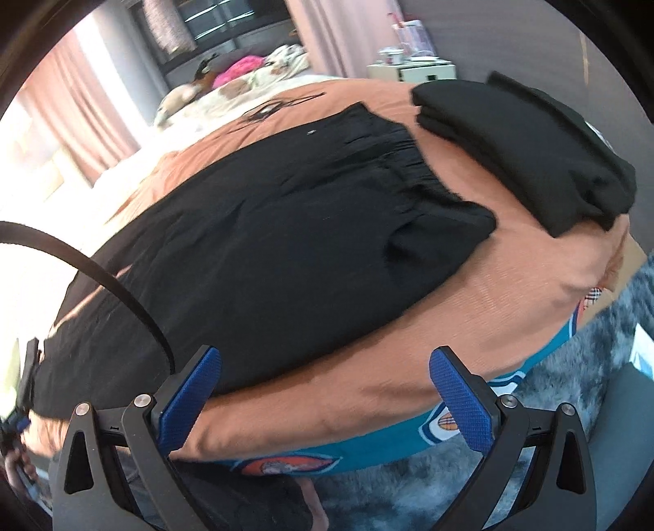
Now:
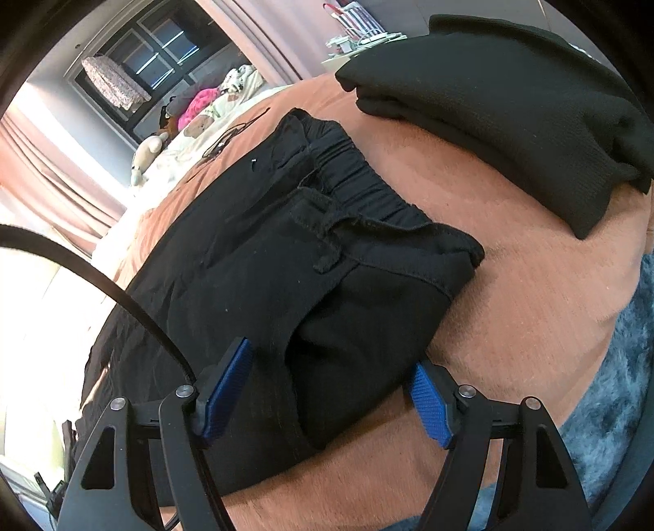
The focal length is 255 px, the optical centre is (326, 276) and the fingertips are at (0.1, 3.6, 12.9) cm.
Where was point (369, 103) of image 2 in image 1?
[429, 121]
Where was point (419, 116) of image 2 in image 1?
[466, 143]
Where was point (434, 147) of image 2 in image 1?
[471, 165]
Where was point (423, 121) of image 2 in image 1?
[468, 146]
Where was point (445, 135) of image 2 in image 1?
[481, 160]
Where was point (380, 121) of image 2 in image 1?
[432, 135]
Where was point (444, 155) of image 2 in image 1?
[477, 171]
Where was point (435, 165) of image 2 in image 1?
[471, 176]
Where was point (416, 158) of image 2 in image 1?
[458, 167]
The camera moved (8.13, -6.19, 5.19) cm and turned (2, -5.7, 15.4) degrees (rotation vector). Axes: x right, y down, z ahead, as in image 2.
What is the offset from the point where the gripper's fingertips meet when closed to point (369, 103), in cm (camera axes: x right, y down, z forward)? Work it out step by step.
In image 1: (429, 121)
Lens distortion: too large to triangulate
Estimated depth ≈ 18.5 cm
Right of the camera ≈ 3.8 cm
Down from the camera ≈ -15.3 cm
Offset = (right, down, depth) - fingertips = (3.8, -15.3, 18.5) - (0.1, 3.6, 12.9) = (3.7, -18.9, 5.6) cm
Between the fingers? no
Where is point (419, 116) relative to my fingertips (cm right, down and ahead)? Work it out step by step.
In image 1: (466, 143)
Lens distortion: too large to triangulate
Estimated depth ≈ 14.9 cm
Right of the camera ≈ 6.7 cm
Down from the camera ≈ -11.6 cm
Offset = (right, down, depth) - fingertips = (6.7, -11.6, 14.9) - (0.1, 3.6, 12.9) = (6.6, -15.2, 2.0) cm
Between the fingers? no
